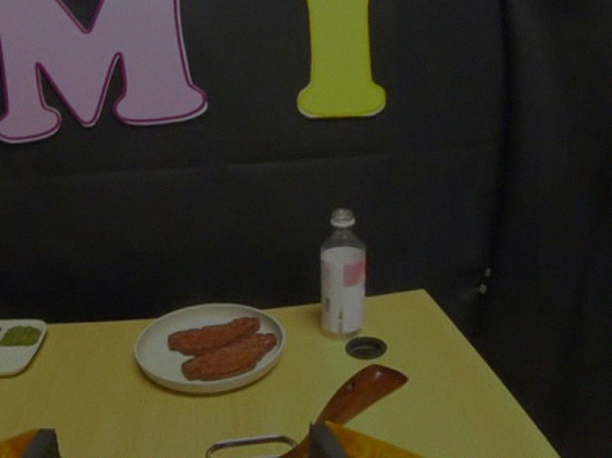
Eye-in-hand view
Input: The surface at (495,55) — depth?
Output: about 887 millimeters
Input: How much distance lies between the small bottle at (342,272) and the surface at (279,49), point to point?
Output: about 422 millimeters
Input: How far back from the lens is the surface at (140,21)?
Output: about 688 millimeters
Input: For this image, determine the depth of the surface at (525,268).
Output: about 934 millimeters
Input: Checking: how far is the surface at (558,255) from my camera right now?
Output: about 858 millimeters
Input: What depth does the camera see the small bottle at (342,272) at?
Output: about 635 millimeters
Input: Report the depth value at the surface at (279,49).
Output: about 767 millimeters
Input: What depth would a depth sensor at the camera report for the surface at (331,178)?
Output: about 859 millimeters
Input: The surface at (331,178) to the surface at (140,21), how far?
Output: about 434 millimeters
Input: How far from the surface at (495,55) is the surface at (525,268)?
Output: about 466 millimeters
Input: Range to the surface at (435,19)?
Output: about 831 millimeters
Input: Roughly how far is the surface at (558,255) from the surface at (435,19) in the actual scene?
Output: about 532 millimeters
